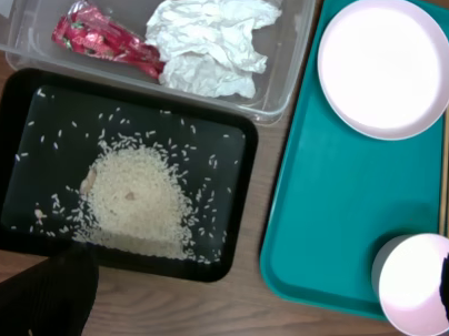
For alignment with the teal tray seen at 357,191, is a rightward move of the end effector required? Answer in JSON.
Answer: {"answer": true}
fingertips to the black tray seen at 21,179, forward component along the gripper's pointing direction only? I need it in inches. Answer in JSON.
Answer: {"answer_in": 10.5}
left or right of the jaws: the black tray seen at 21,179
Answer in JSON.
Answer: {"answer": "left"}
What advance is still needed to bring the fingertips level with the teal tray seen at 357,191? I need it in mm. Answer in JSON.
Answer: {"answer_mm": 316}
